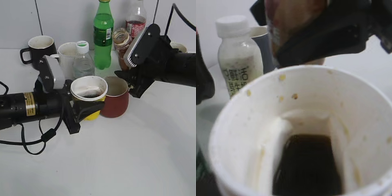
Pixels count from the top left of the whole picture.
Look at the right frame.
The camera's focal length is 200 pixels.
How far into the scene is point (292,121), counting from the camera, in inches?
Its depth is about 4.4 inches.
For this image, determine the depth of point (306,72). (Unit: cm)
Point (306,72) sits about 9.8 centimetres away.
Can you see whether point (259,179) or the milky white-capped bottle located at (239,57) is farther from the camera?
The milky white-capped bottle located at (239,57) lies farther out.
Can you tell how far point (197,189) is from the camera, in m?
Maybe 0.066 metres.
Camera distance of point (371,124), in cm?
The camera is 8.7 centimetres from point (371,124).
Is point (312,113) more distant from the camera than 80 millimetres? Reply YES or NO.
YES
